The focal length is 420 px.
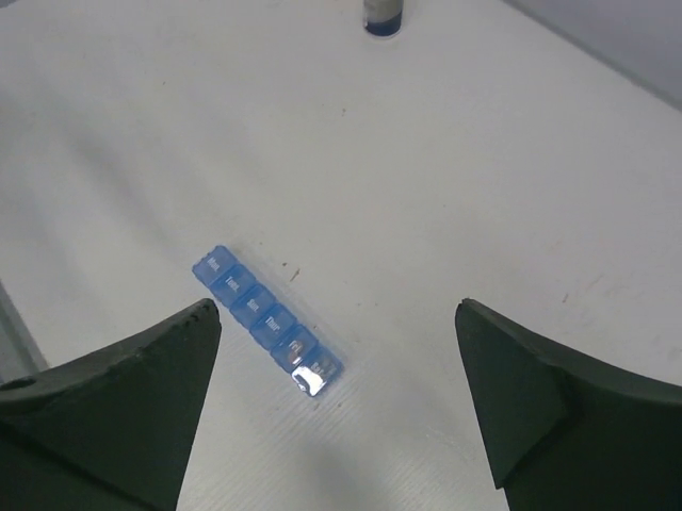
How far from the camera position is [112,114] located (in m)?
0.509

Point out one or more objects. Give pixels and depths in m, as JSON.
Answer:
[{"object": "containers", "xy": [266, 319], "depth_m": 0.376}, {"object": "white bottle", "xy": [384, 16], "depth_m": 0.520}]

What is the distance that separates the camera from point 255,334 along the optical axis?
37.1 centimetres

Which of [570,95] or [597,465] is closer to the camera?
[597,465]

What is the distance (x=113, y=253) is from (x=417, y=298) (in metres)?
0.317

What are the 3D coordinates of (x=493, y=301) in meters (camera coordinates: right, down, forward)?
(0.146, 0.042, 0.398)

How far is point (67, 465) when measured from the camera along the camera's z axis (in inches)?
2.82

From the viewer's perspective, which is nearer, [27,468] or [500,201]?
[27,468]

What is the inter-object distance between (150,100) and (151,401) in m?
0.516

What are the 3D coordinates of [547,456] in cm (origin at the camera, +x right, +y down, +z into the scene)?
(4.3, 4.2, 8.7)

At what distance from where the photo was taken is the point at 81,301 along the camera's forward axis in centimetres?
41.2

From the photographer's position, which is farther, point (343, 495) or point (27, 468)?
point (343, 495)

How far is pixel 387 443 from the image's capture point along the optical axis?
35.2cm

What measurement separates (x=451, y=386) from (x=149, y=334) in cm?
31.4

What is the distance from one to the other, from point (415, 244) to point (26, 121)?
19.63 inches

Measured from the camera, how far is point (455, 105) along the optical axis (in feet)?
1.628

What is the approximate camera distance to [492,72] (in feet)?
1.690

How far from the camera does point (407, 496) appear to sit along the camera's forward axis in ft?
1.101
